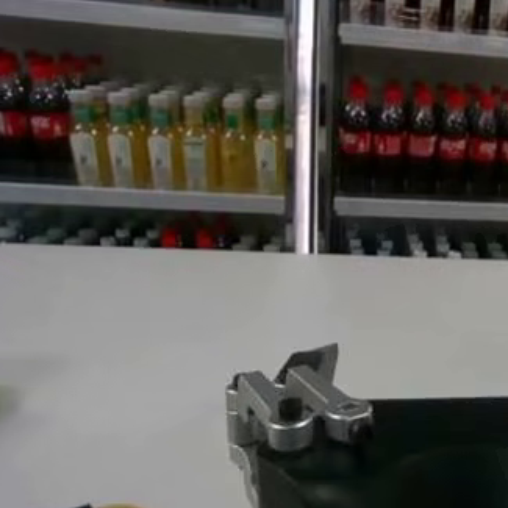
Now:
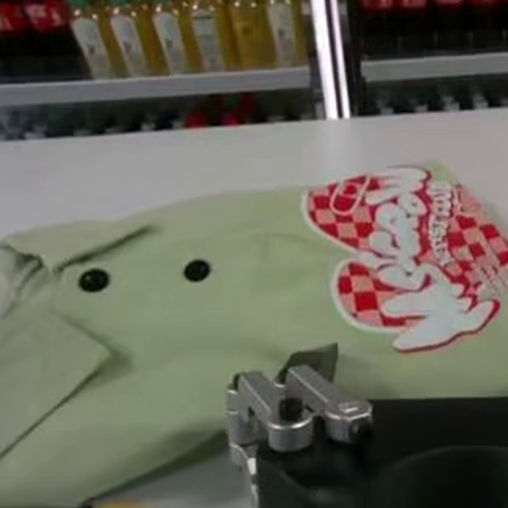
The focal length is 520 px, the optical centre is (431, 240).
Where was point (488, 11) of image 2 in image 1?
[455, 165]
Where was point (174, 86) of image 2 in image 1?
[155, 200]
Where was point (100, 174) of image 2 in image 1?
[63, 284]
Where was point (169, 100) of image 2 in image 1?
[148, 212]
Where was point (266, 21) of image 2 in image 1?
[252, 152]
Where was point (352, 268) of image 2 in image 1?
hidden
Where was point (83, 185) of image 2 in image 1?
[43, 293]
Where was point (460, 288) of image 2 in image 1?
hidden
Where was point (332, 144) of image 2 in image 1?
[288, 277]
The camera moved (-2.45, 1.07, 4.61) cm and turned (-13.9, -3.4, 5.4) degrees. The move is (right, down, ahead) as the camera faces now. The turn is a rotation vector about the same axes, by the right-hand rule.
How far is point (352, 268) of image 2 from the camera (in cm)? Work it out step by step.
Match in image 1: hidden, so can't triangulate
Estimated depth ≈ 28.6 cm
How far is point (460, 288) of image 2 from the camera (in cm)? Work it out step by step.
Match in image 1: hidden, so can't triangulate
Estimated depth ≈ 28.0 cm
